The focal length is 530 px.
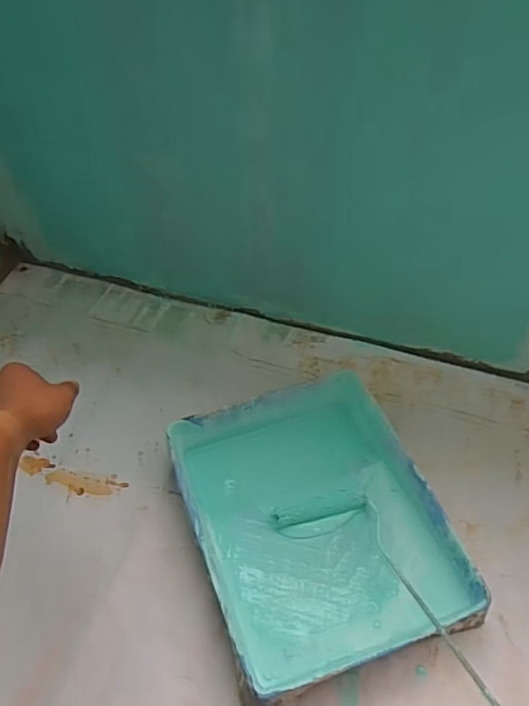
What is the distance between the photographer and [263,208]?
74.1 centimetres

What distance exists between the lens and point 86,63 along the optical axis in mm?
674

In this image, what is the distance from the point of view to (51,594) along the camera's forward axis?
589mm

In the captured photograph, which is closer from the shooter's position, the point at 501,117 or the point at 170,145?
the point at 501,117

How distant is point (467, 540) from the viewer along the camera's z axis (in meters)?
0.63

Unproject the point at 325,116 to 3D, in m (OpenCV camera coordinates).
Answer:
(0.069, -0.262, 0.637)

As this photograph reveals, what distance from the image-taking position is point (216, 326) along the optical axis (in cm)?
87.0

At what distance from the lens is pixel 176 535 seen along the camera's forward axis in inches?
25.15

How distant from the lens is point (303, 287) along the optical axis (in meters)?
0.81

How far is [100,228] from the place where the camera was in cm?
86.8

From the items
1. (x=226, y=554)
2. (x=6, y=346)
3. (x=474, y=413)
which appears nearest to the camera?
(x=226, y=554)

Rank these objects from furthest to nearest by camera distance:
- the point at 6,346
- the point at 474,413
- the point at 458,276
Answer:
the point at 6,346 > the point at 474,413 > the point at 458,276

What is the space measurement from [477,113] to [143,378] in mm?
536

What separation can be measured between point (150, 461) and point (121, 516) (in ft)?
0.28

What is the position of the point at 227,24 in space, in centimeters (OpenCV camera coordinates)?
(-3.9, -33.3, 59.4)

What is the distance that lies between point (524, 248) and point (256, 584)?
487mm

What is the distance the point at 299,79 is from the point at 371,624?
0.59m

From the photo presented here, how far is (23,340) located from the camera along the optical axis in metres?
0.85

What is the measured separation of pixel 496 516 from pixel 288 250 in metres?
0.45

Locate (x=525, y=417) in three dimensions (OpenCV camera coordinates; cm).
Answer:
(37.3, 9.5, 75.2)

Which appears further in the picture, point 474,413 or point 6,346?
point 6,346

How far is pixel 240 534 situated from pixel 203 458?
10.8 cm
